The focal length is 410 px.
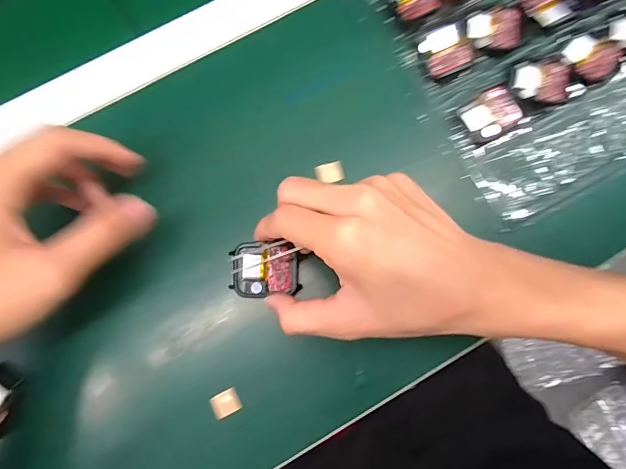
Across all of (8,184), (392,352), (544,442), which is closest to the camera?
(8,184)

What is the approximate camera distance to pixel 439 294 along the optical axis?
22.1 centimetres

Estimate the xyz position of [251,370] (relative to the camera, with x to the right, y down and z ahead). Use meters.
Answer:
(-0.048, 0.105, 0.314)

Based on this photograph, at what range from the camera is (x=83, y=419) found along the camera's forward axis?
30.9 cm

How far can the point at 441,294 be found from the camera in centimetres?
22.2

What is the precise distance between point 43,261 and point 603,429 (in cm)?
112.5

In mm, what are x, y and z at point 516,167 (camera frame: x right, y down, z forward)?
(157, -52, 313)

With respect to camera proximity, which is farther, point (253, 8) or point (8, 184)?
point (253, 8)

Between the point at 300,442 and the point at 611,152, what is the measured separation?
321mm

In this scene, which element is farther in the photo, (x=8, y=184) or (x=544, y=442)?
(x=544, y=442)

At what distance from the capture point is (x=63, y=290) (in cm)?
22.0

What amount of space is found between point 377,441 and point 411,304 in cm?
31.5

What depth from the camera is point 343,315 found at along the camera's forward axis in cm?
24.2

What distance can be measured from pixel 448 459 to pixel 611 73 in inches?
16.15

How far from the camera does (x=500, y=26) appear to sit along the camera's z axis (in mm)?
321

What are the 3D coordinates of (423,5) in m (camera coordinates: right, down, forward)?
(0.088, -0.182, 0.323)

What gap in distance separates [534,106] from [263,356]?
287mm

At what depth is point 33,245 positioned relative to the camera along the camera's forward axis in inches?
8.72

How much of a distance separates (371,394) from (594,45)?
320 millimetres

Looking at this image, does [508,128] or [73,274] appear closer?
[73,274]

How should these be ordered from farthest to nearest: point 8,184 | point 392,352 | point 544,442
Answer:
1. point 544,442
2. point 392,352
3. point 8,184

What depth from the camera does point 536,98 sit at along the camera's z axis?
1.027ft

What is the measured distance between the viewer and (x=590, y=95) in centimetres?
31.5
